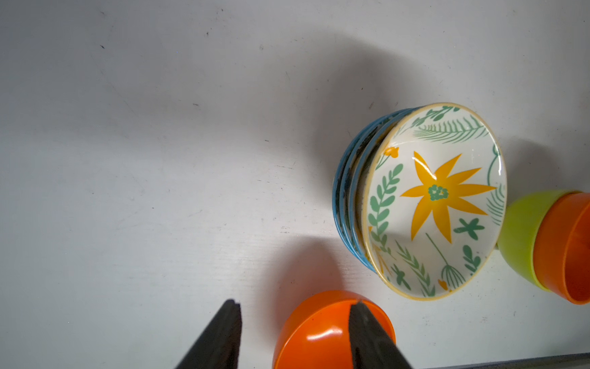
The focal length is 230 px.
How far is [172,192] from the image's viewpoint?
0.618 feet

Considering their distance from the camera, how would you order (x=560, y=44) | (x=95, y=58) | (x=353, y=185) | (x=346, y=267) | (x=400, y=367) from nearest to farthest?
(x=400, y=367) < (x=353, y=185) < (x=95, y=58) < (x=346, y=267) < (x=560, y=44)

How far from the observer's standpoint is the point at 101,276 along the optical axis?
18.3cm

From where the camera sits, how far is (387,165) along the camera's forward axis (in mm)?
184

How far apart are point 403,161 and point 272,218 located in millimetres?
125

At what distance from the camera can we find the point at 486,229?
0.554 feet

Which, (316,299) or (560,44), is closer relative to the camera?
(316,299)

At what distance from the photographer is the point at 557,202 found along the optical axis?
23.5 centimetres

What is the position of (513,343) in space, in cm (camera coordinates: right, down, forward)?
(33.3, 22.6, 34.4)

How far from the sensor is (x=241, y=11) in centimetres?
18.5

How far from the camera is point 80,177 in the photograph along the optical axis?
17.0cm

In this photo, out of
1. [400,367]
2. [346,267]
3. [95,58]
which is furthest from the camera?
[346,267]

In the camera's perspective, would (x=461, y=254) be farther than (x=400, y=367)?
Yes

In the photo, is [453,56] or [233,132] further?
[453,56]

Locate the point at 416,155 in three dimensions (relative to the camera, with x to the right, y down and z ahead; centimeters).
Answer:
(10.0, -2.3, 18.7)

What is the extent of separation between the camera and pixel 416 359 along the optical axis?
0.957ft

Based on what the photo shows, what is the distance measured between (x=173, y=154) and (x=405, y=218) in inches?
7.86

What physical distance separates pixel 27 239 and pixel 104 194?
58 millimetres

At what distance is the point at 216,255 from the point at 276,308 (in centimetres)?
8.0

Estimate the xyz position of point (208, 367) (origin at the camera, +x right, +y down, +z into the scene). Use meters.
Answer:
(-0.024, 0.047, 0.064)

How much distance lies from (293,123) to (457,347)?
1.177 ft

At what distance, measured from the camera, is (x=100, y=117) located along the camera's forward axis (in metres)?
0.169

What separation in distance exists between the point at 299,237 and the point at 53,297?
0.647 feet
